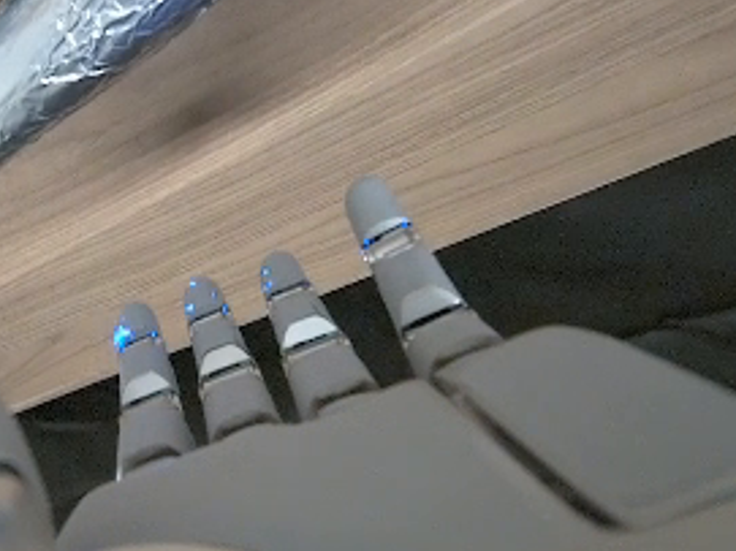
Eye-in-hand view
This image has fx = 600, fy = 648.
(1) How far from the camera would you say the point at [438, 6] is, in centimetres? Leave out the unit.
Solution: 30
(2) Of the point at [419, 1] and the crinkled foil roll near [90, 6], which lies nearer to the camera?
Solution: crinkled foil roll near [90, 6]
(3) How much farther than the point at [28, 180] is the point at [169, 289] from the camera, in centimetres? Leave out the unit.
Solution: 12
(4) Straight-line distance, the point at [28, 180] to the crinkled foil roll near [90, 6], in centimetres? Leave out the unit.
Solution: 14
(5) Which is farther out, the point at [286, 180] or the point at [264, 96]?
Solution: point at [286, 180]
